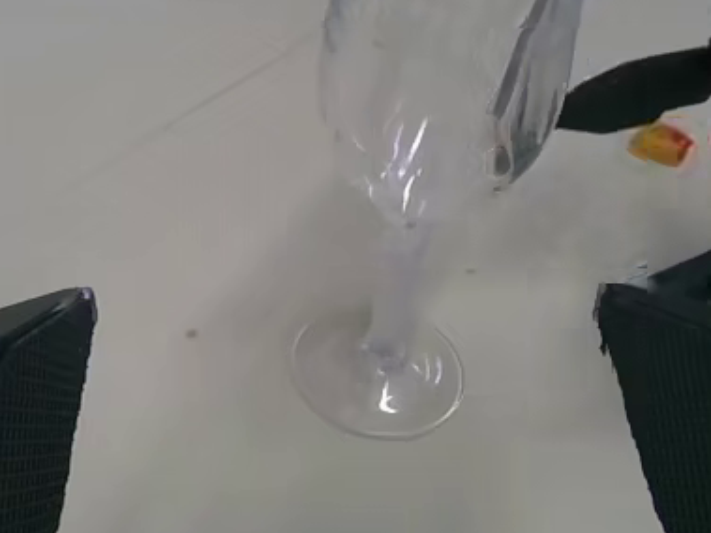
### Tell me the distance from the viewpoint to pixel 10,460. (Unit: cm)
It's roughly 7.1 centimetres from the lens.

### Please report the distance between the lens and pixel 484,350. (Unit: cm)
Maybe 30.3 centimetres.

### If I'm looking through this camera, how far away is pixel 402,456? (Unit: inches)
The camera is 10.2 inches from pixel 402,456.

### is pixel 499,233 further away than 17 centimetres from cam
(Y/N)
Y

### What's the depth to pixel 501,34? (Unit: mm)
Maybe 185 millimetres.

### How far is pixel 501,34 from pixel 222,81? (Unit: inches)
Looks like 11.5 inches.

